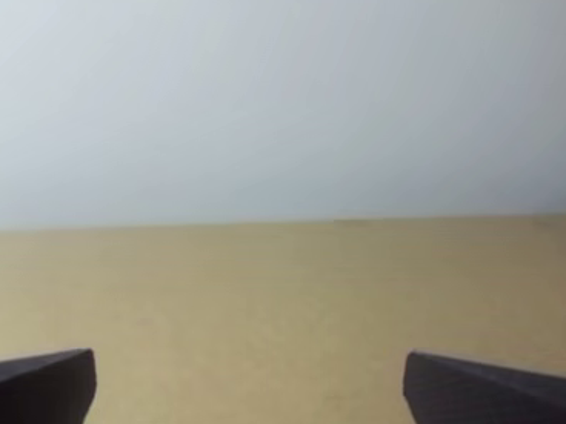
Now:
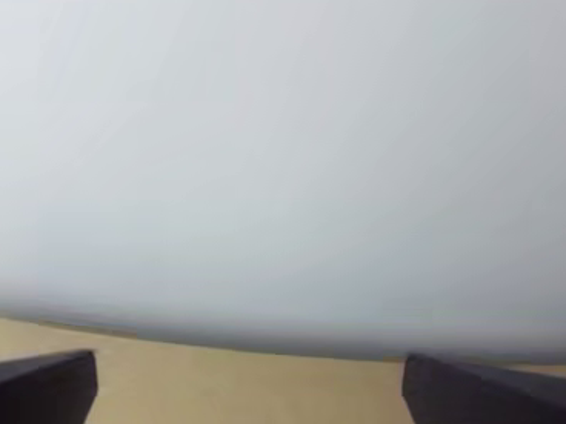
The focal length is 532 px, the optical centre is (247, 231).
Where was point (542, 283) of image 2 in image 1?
[418, 150]
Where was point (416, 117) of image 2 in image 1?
[258, 2]
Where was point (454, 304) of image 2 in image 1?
[337, 181]
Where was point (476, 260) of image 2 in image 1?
[346, 132]
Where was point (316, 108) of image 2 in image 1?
[168, 5]
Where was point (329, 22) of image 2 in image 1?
out of view
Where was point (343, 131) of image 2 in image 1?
[195, 22]
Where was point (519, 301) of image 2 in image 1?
[400, 172]
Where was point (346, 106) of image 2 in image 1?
[194, 0]
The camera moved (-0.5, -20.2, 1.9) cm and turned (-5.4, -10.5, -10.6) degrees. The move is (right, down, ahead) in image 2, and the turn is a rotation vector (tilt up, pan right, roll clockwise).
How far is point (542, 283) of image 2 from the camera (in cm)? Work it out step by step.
Match in image 1: (418, 150)
Lens distortion: too large to triangulate
Estimated depth ≈ 66.8 cm
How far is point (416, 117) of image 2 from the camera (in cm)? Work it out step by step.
Match in image 1: (258, 2)
Lens distortion: too large to triangulate
Estimated depth ≈ 56.0 cm
